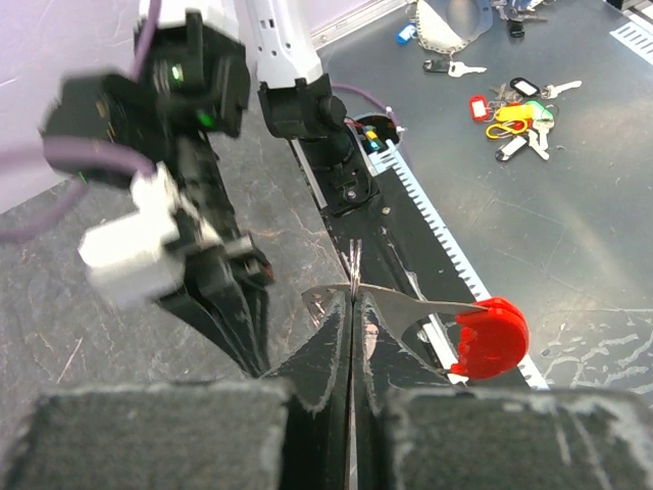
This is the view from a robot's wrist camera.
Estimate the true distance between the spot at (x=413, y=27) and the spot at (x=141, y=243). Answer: Approximately 65.0 centimetres.
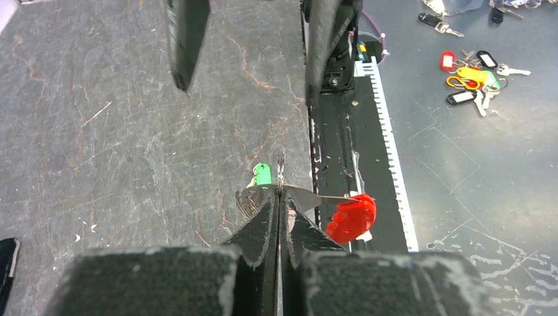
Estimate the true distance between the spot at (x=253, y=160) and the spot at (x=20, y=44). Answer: Approximately 63.3 centimetres.
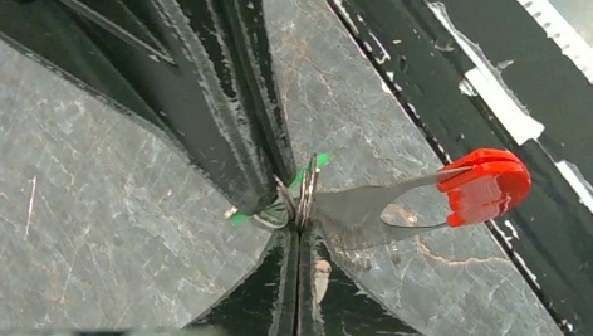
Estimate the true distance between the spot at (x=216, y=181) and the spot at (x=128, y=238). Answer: Approximately 43.8 centimetres.
